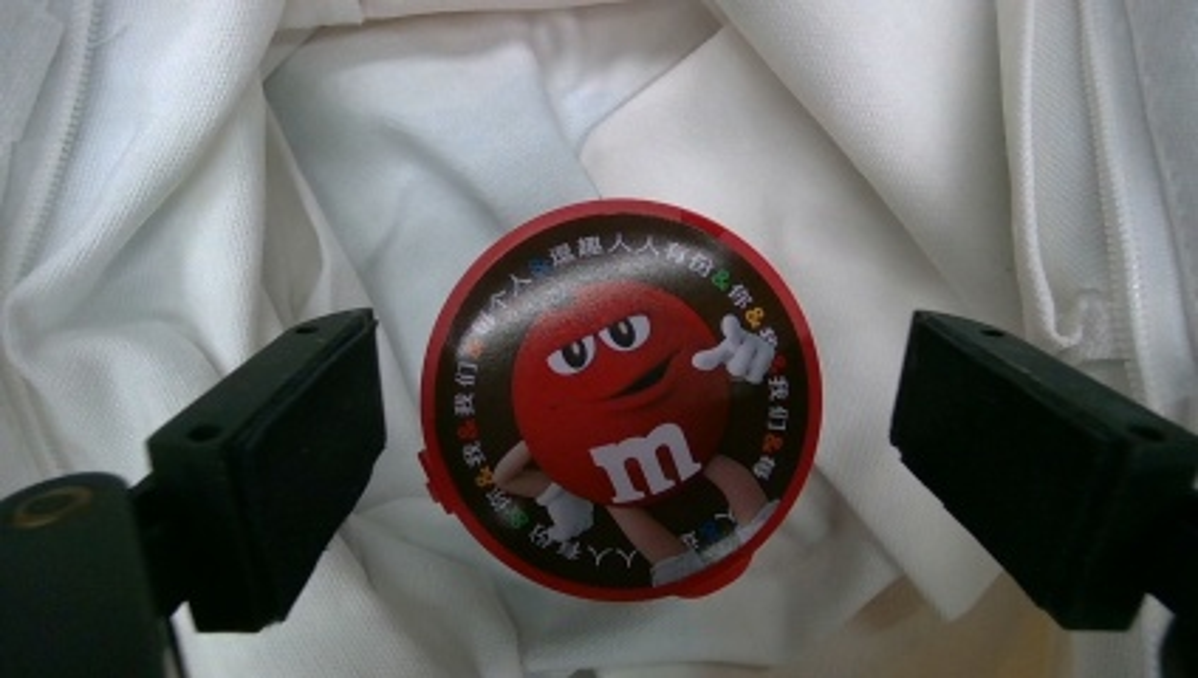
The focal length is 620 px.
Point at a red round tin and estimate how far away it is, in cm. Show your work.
Location: (623, 388)
Edge pixels: (422, 399), (820, 399)
Size in the image = 820 - 422 = 398 px
Actual size ≈ 6.2 cm
Depth = focal length × actual size / size in the image = 620 × 6.2 / 398 = 9.7 cm
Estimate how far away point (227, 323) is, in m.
0.133
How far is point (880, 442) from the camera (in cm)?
14.6
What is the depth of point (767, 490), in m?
0.095
